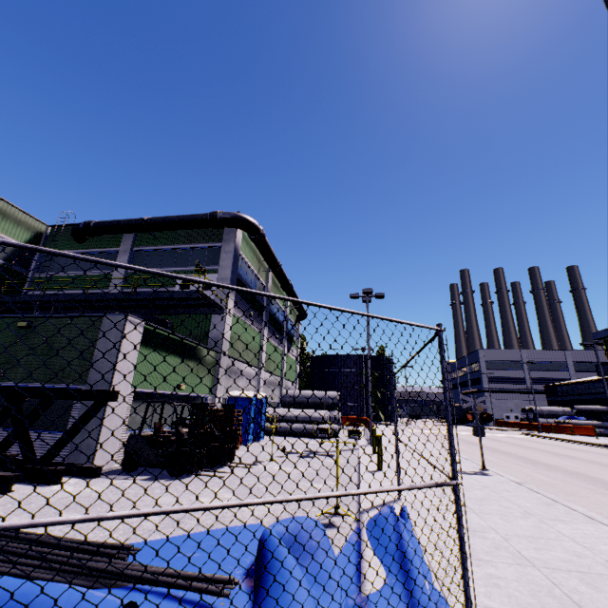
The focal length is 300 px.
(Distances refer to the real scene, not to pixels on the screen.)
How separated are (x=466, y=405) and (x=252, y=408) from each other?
11.7 metres

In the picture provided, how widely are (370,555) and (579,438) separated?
4166cm

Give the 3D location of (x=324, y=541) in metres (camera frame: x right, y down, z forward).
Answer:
(0.31, 3.54, 4.54)

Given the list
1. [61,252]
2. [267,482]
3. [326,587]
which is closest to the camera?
[61,252]

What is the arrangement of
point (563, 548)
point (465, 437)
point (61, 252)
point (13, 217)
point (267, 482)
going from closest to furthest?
point (61, 252) < point (563, 548) < point (267, 482) < point (13, 217) < point (465, 437)

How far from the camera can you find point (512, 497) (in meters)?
8.16

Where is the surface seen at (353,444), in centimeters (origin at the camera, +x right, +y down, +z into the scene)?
(113, 319, 691)

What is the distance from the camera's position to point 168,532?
5.45 metres

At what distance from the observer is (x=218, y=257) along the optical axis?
68.9 feet

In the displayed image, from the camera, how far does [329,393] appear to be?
29.6 metres

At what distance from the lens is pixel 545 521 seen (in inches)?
253

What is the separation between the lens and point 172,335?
13.9 metres

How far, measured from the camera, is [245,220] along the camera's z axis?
20188 millimetres

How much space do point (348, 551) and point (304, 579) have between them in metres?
2.14

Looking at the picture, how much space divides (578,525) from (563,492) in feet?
16.9

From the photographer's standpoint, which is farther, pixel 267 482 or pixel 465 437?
pixel 465 437

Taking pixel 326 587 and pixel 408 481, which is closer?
pixel 326 587

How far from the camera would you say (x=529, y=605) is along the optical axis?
354 centimetres

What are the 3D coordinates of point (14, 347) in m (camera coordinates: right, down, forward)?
(-10.97, 1.64, 11.53)

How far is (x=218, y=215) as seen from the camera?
19.9m

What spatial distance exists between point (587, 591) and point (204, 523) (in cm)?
593

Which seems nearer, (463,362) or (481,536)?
(481,536)

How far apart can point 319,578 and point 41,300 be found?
70.6ft
